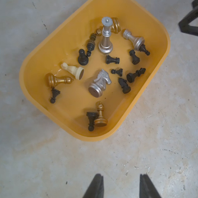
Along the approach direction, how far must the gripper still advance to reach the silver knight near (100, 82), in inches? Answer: 6.9
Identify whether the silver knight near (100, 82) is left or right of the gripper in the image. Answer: left
